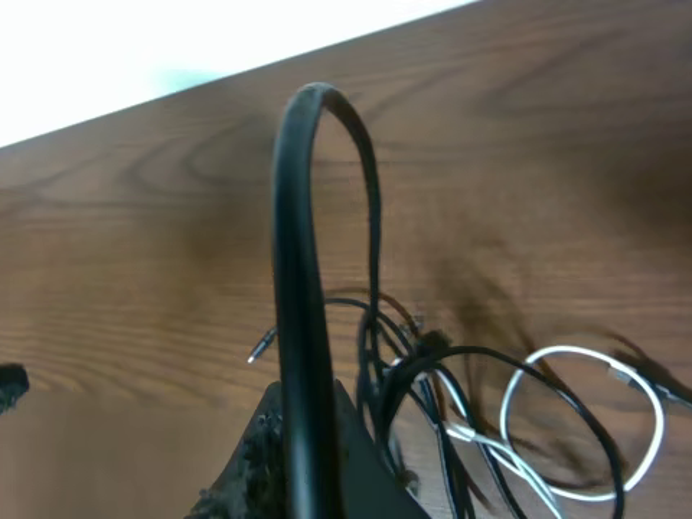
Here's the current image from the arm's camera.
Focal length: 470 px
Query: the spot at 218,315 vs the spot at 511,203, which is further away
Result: The spot at 218,315.
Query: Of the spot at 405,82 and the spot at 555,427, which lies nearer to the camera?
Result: The spot at 555,427.
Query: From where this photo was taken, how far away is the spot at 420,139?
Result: 0.396 m.
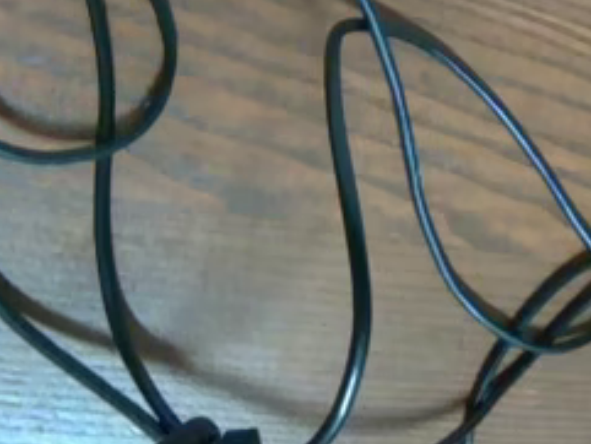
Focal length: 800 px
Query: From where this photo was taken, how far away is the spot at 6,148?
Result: 0.237 m.
